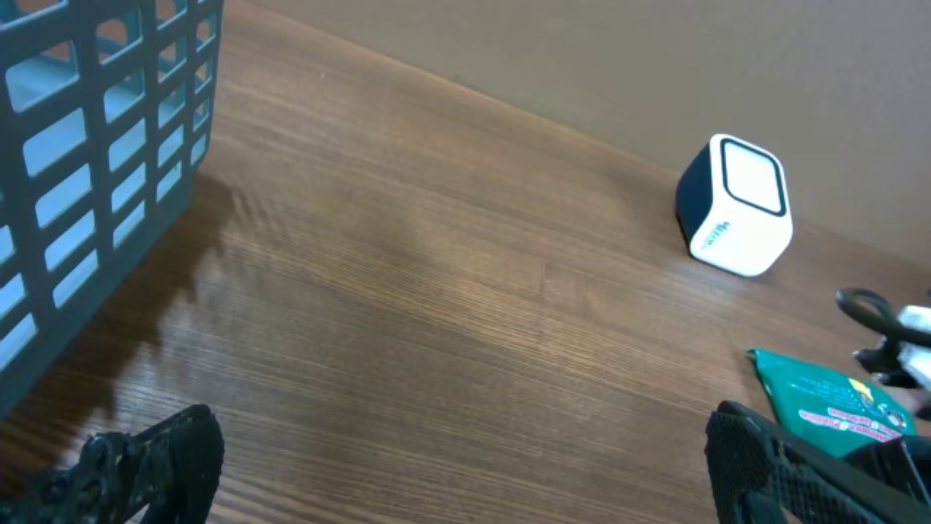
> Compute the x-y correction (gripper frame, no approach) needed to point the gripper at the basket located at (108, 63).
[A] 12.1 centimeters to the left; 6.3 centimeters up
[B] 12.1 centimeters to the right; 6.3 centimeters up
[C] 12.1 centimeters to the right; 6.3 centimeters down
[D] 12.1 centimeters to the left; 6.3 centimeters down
[A]
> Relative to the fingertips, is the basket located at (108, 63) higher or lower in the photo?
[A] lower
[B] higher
[B]
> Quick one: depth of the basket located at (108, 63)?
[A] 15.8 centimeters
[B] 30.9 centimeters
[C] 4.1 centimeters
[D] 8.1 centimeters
[A]
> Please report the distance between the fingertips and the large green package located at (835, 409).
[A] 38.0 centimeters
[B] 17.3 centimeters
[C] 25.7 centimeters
[A]
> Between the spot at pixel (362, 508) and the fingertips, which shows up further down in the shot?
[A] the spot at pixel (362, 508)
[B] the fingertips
[A]
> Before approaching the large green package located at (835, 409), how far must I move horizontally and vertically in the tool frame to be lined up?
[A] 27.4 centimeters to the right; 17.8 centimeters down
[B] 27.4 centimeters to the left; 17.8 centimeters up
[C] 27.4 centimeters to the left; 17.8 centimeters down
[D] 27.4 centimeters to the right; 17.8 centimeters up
[A]
